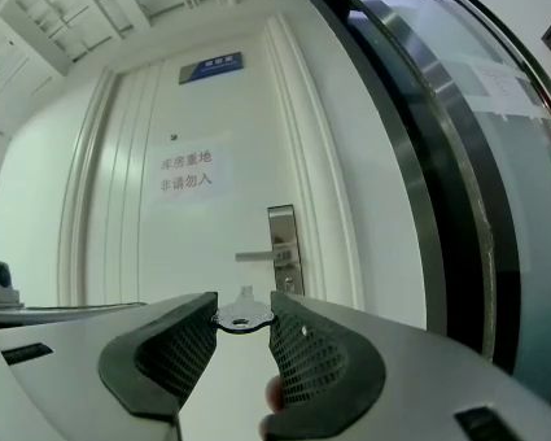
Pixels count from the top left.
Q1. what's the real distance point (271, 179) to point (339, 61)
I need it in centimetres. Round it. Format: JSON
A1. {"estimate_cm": 52}

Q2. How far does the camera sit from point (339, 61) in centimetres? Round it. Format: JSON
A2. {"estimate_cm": 58}

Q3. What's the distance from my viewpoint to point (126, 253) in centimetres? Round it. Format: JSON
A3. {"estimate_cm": 52}

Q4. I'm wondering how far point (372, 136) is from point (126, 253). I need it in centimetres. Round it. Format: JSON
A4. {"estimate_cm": 84}

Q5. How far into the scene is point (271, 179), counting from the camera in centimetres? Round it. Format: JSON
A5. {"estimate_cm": 55}

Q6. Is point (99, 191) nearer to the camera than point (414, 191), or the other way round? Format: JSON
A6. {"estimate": "point (414, 191)"}

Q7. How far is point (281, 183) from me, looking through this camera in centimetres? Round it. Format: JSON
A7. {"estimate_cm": 54}

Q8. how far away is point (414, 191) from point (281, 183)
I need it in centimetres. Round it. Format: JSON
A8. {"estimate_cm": 35}

